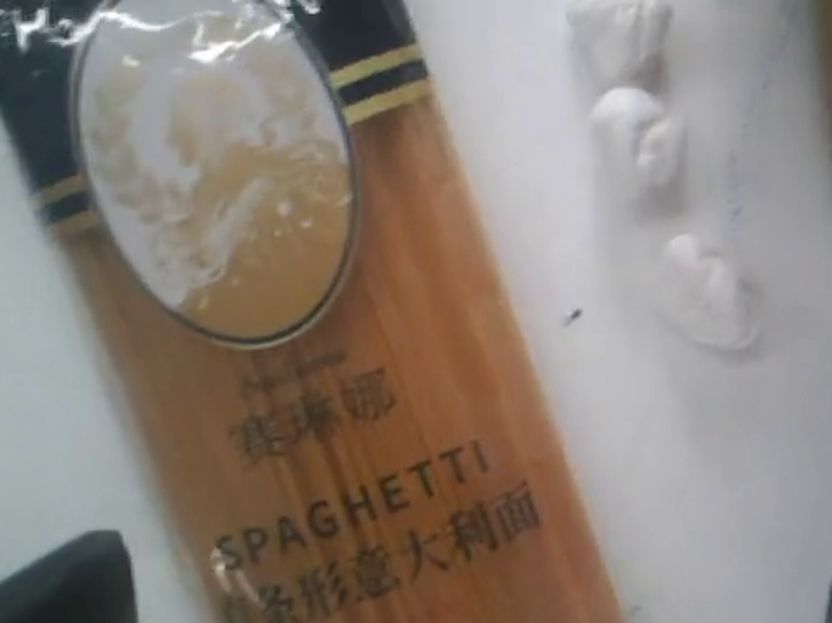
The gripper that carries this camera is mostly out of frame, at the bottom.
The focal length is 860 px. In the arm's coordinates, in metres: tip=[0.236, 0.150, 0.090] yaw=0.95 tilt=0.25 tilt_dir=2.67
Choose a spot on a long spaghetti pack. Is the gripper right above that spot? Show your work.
Long spaghetti pack: pixel (386, 522)
Spot straight below the gripper: (491, 504)
Gap right in the image ~ -0.022 m
Gap up in the image ~ -0.004 m
Image right, in the arm's axes = (cos(yaw), sin(yaw)) = (cos(0.95), sin(0.95)) = (0.582, 0.813)
Image up, in the arm's axes = (-sin(yaw), cos(yaw)) = (-0.813, 0.582)
Move = gap right * image right + gap up * image up = -0.022 * (0.582, 0.813) + (-0.004) * (-0.813, 0.582) = (-0.010, -0.020) m
New position = tip + move = (0.236, 0.150) + (-0.010, -0.020) = (0.226, 0.130) m
Length of the move = sqrt((-0.010)**2 + (-0.020)**2) = 0.022 m
Lined up (within 0.02 m)? 0.022 >= 0.02, so no
